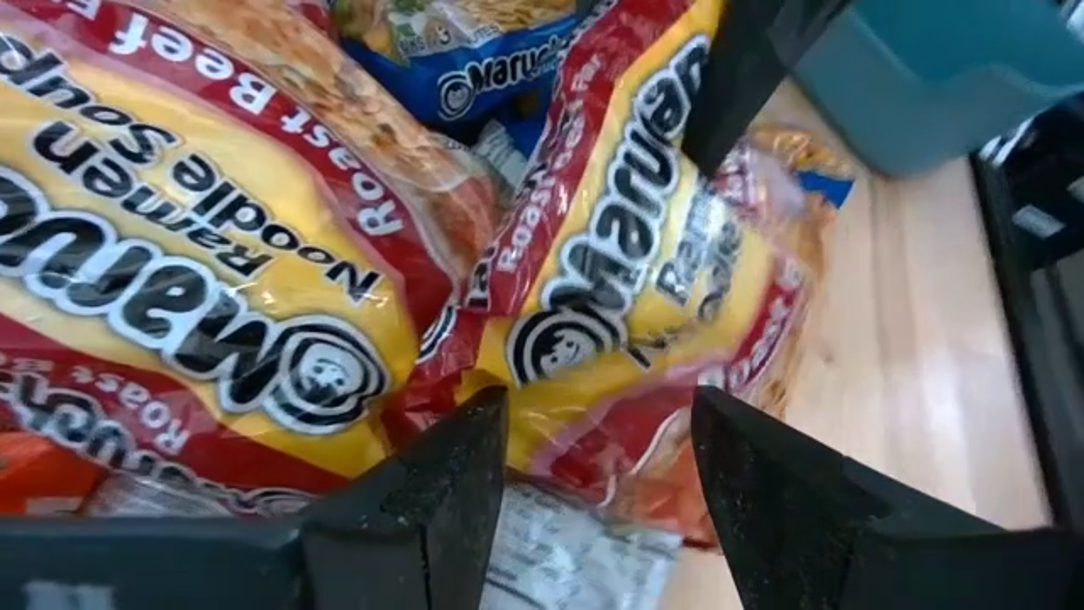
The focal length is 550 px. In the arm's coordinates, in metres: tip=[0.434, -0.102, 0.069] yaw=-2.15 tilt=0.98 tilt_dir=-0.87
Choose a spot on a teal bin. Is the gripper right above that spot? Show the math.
Teal bin: at (954, 82)
Where the gripper would land: (575, 424)
Offset right in the image ≈ 0.206 m
Offset up in the image ≈ 0.203 m
Image right, in the arm's axes = (cos(yaw), sin(yaw)) = (cos(-2.15), sin(-2.15)) = (-0.547, -0.837)
Image up, in the arm's axes = (-sin(yaw), cos(yaw)) = (0.837, -0.547)
Move = offset right × image right + offset up × image up = 0.206 × (-0.547, -0.837) + 0.203 × (0.837, -0.547) = (0.057, -0.283) m
Target = tip + move = (0.434, -0.102) + (0.057, -0.283) = (0.491, -0.385) m
Length of the move = √(0.057² + (-0.283)²) = 0.289 m
Lined up (within 0.02 m)? 0.289 ≥ 0.02, so no
